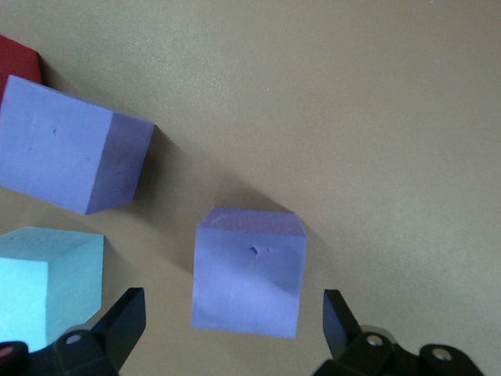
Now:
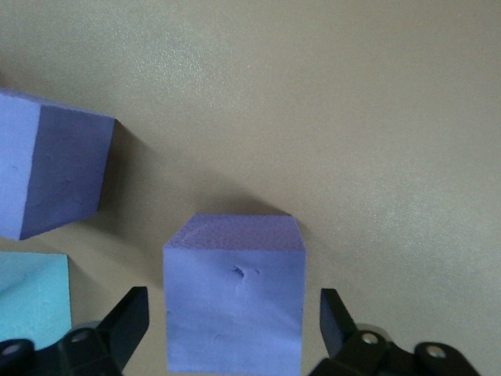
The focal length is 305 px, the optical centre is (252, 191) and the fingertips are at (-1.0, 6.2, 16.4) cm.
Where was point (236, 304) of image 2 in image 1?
[249, 275]
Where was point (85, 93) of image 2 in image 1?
[132, 102]
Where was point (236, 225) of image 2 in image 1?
[250, 217]
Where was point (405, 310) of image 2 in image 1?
[385, 299]
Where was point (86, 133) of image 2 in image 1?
[135, 135]
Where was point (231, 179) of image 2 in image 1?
[246, 180]
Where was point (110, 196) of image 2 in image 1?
[144, 188]
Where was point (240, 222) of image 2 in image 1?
[253, 215]
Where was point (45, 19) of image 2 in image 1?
[106, 41]
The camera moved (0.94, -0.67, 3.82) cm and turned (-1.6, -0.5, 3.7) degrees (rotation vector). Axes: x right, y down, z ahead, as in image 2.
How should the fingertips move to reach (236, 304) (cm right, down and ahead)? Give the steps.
In image 1: (249, 275)
Lens distortion: small
With the camera's turn undone = (249, 275) rotated by (1.6, 0.5, -3.7) degrees = (257, 266)
Disparity in y = 266 − 304 = -38 px
Pixels from centre = 266 − 191 = 75 px
Depth = (focal length × move down − pixels from centre × move ahead) ÷ disparity = (305 × (-0.67) − 75 × 3.82) ÷ (-38) = (-204.35 − 286.5) ÷ (-38) = -490.85 ÷ (-38) = 12.9 cm
Right of the camera = (x − centre x) × depth ÷ focal length = (236 − 252) × 12.9 ÷ 305 = -0.7 cm
Down from the camera = (y − centre y) × depth ÷ focal length = (304 − 191) × 12.9 ÷ 305 = 4.8 cm
Offset = (right, down, depth) − fingertips = (-0.7, 4.8, 12.9) − (-1.0, 6.2, 16.4) = (0.3, -1.4, -3.5) cm
If I closed now, would that point be between the fingertips? maybe
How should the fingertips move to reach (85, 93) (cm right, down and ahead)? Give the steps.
In image 1: (132, 102)
Lens distortion: small
With the camera's turn undone = (132, 102) rotated by (1.6, 0.5, -3.7) degrees = (128, 101)
Disparity in x = 128 − 85 = 43 px
Pixels from centre = 128 − 252 = -124 px
Depth = (focal length × move right − pixels from centre × move ahead) ÷ disparity = (305 × 0.94 − (-124) × 3.82) ÷ 43 = (286.7 − (-473.68)) ÷ 43 = 760.38 ÷ 43 = 17.7 cm
Right of the camera = (x − centre x) × depth ÷ focal length = (85 − 252) × 17.7 ÷ 305 = -9.7 cm
Down from the camera = (y − centre y) × depth ÷ focal length = (93 − 191) × 17.7 ÷ 305 = -5.7 cm
Offset = (right, down, depth) − fingertips = (-9.7, -5.7, 17.7) − (-1.0, 6.2, 16.4) = (-8.7, -11.9, 1.3) cm
If I closed now, would that point be between the fingertips? no
